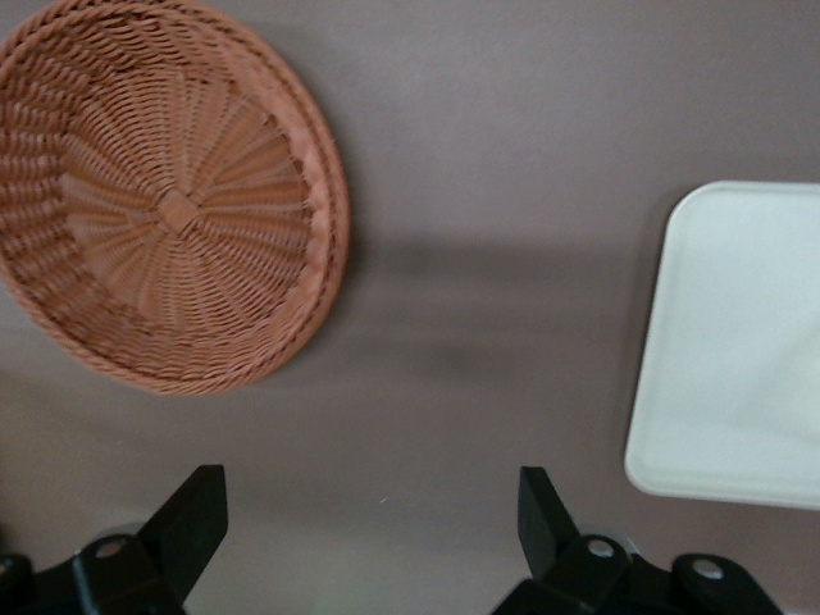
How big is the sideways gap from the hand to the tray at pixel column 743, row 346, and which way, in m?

0.278 to the right

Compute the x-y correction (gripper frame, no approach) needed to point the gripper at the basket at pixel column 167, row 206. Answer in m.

0.188 to the left, then 0.098 up

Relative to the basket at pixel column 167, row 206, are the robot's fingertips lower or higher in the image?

lower

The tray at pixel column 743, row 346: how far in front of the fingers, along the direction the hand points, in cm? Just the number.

23.2

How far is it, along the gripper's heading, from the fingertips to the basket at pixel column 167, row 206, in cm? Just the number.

26.2

